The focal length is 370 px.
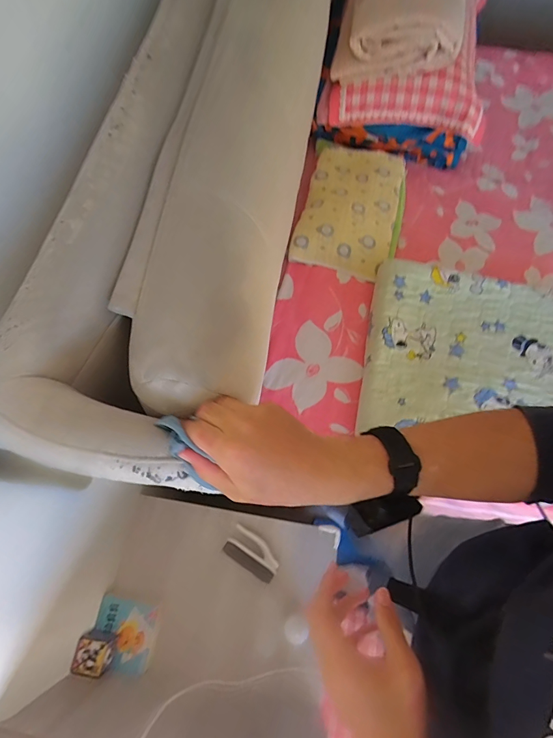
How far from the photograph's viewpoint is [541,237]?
1039mm

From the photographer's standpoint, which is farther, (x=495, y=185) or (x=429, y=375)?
(x=495, y=185)

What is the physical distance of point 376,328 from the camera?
902 millimetres

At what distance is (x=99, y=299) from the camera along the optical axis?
39.0cm

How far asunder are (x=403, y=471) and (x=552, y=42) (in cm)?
134.8

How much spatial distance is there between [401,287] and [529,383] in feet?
1.214

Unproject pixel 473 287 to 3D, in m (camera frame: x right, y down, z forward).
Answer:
(0.501, -0.206, 0.941)

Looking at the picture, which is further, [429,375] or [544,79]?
[544,79]

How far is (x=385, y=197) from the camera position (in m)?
1.043

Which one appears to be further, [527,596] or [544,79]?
[544,79]

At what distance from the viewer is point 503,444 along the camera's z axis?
31.8 cm

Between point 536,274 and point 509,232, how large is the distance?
14.8cm

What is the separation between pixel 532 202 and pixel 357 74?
0.626 meters

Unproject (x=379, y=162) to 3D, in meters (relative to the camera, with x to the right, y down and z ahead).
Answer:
(0.305, -0.610, 1.100)

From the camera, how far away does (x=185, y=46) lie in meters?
0.532

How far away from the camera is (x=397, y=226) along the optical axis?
3.380ft

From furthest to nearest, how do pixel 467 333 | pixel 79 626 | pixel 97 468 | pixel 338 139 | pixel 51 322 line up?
pixel 338 139
pixel 467 333
pixel 79 626
pixel 51 322
pixel 97 468

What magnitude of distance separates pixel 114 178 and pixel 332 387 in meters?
0.643

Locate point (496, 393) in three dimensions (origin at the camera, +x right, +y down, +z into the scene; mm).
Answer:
(505, 58, 851)

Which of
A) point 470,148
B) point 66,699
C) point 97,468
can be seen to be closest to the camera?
point 97,468

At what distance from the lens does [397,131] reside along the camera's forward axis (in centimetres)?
107.4

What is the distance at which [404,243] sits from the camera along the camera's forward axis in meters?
1.029

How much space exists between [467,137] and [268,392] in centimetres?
87.6
